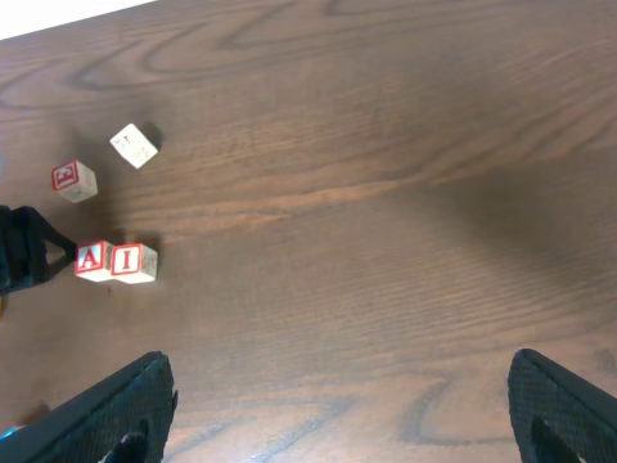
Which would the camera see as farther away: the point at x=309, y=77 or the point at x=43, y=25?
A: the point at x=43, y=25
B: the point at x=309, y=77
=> A
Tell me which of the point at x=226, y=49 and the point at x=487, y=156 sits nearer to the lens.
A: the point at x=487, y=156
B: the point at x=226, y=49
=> A
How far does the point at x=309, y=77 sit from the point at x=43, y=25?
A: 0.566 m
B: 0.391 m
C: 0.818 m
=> B
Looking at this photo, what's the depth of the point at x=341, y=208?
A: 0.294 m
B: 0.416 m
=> B
